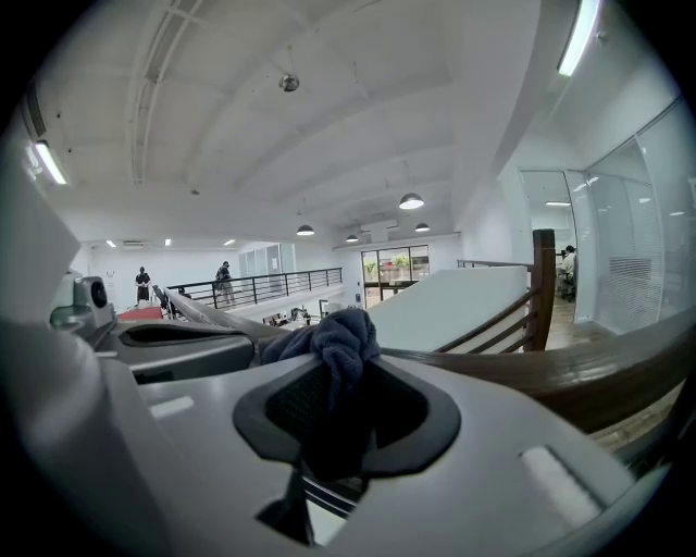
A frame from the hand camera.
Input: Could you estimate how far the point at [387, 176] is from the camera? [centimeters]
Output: Around 398.1 centimeters.
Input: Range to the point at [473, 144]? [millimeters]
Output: 1618 millimeters or so.
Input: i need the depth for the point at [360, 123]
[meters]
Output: The point at [360, 123] sits about 2.291 meters away.
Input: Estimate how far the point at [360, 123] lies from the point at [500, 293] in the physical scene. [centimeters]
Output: Straight line: 324.2 centimeters.
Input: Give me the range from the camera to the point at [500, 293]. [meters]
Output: That's 1.102 meters.
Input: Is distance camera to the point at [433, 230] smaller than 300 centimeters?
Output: no
